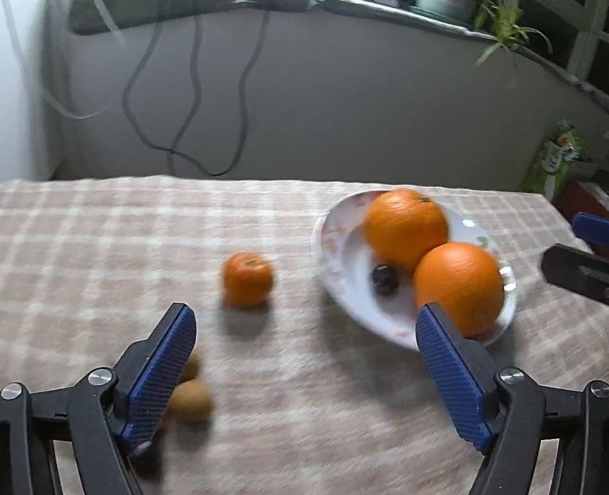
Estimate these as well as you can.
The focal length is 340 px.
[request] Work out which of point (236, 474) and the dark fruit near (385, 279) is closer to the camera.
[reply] It's point (236, 474).
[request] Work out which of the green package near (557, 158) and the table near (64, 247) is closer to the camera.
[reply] It's the table.
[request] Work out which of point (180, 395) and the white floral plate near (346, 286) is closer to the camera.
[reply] It's point (180, 395).
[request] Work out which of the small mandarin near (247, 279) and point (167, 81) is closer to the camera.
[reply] It's the small mandarin near (247, 279).
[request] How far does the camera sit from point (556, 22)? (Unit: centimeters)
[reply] The camera is 117.6 centimeters from point (556, 22).
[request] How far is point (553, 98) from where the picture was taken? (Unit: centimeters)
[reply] 66.4 centimeters.
